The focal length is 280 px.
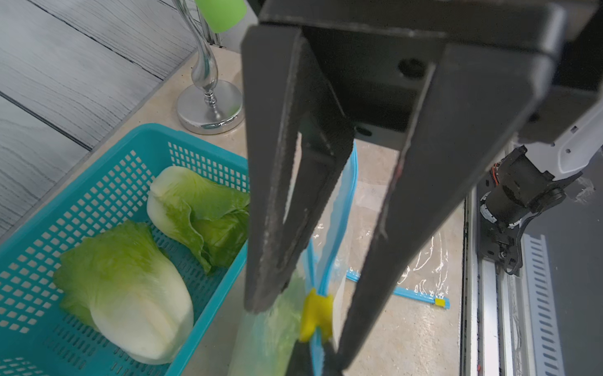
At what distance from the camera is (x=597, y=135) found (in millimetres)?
332

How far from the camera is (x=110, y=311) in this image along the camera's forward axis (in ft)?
0.982

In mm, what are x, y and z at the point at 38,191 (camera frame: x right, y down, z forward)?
(-433, 5, 464)

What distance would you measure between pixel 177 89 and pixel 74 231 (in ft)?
1.186

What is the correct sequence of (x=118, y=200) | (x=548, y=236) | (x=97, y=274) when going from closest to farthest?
(x=97, y=274) < (x=118, y=200) < (x=548, y=236)

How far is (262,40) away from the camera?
7.2cm

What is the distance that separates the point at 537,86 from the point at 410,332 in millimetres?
414

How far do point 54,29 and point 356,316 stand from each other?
611 millimetres

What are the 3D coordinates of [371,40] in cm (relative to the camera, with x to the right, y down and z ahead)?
(1.6, -3.2, 6.4)

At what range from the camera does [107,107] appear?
546 mm

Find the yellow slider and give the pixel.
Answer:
(314, 314)

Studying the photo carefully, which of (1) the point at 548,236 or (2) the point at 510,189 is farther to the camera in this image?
(1) the point at 548,236

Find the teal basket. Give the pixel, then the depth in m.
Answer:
(102, 200), 0.392 m

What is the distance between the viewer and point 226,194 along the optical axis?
364 mm

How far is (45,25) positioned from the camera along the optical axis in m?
0.437

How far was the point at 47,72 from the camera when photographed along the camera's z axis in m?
0.451

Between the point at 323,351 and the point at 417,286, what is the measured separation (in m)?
0.391

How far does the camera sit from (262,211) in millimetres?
80

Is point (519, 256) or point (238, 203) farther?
point (519, 256)
